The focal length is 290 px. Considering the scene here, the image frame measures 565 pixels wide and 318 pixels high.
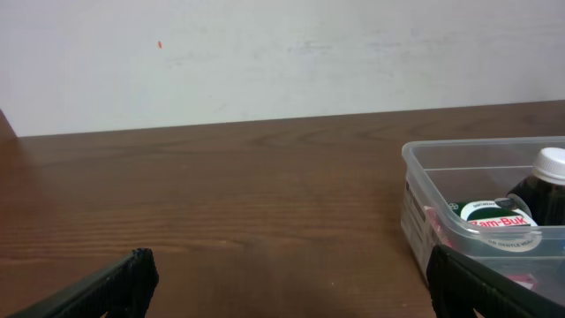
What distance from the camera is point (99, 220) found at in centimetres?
37.0

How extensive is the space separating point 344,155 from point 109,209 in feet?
1.171

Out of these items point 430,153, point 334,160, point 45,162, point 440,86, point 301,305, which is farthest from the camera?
point 440,86

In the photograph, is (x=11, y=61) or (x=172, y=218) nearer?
(x=172, y=218)

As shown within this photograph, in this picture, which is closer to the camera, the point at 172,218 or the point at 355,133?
the point at 172,218

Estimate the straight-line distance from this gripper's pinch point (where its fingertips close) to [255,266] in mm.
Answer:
218

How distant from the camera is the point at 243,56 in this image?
0.546 metres

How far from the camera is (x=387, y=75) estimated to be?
0.577 m

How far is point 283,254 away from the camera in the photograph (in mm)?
307

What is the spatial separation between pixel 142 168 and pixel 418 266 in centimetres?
42.6

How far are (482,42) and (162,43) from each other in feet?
2.007

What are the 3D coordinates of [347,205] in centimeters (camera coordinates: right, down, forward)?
(8.1, 5.9, 37.1)

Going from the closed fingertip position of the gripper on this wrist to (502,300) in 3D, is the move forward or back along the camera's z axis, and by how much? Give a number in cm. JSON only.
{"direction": "back", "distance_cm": 3.2}

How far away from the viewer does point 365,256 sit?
0.299 m

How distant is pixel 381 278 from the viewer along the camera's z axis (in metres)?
0.277

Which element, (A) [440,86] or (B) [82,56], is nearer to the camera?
(B) [82,56]

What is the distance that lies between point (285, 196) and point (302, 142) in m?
0.154

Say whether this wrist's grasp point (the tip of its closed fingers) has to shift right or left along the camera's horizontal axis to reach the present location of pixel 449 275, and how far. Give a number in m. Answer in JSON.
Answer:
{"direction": "right", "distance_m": 0.049}

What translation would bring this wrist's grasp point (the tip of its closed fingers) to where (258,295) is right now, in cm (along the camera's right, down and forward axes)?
(-2.4, 9.4, 17.3)

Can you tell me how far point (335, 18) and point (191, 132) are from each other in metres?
0.351

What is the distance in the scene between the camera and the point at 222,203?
1.271ft

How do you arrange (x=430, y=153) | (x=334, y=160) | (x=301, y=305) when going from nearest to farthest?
1. (x=301, y=305)
2. (x=430, y=153)
3. (x=334, y=160)

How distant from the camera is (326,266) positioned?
0.958 ft

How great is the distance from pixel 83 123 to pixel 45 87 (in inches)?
3.58

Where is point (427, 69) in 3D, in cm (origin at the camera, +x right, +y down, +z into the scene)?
(28.8, -18.2, 57.4)

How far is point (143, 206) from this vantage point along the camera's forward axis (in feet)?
1.281

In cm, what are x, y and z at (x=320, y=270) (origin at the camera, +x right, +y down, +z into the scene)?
(3.6, 11.2, 28.8)
